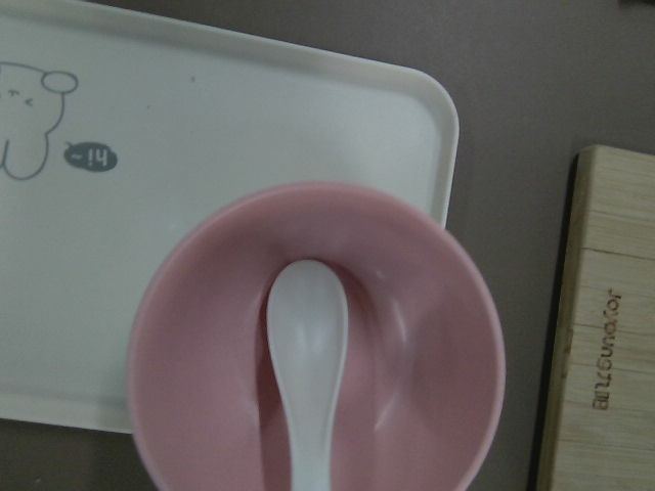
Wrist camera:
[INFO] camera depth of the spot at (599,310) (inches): 11
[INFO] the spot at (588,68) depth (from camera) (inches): 12
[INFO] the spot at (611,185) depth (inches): 11
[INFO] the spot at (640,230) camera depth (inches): 11
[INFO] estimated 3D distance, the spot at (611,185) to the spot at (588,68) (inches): 3
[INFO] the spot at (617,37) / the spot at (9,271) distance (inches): 15
